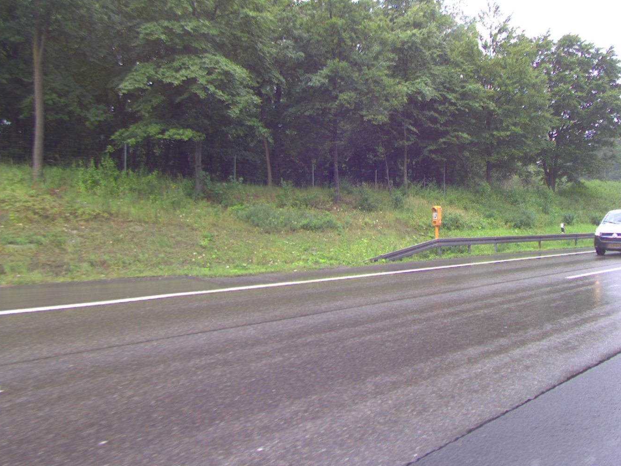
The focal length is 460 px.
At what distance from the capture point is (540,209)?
3236 cm

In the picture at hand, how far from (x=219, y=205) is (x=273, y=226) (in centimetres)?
249

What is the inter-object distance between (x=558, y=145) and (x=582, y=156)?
341 inches

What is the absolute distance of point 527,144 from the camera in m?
30.0

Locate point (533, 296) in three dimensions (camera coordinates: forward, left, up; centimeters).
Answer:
(859, -421, -115)

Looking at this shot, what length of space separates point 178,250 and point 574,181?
1755 inches

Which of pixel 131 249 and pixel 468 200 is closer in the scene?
pixel 131 249

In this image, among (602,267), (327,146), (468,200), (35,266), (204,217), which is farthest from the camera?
(468,200)

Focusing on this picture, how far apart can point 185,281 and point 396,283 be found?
6110 mm

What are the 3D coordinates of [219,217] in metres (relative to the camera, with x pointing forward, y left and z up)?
(16.45, 3.20, 0.53)

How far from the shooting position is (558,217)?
1190 inches

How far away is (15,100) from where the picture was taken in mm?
19510

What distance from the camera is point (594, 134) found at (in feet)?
134

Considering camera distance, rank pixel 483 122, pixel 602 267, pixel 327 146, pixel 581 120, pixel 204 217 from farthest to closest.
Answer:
pixel 581 120 > pixel 483 122 > pixel 327 146 > pixel 204 217 > pixel 602 267

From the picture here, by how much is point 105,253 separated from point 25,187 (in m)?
4.26

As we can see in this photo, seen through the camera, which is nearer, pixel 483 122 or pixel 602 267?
pixel 602 267

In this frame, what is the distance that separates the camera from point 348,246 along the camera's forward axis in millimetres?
17222

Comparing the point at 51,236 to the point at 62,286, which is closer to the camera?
the point at 62,286

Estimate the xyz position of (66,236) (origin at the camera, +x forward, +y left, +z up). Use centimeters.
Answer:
(1253, 643, -8)

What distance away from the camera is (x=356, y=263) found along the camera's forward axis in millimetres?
15045

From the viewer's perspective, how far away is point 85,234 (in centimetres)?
1288

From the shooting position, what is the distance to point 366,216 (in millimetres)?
20771

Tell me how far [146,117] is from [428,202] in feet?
51.5
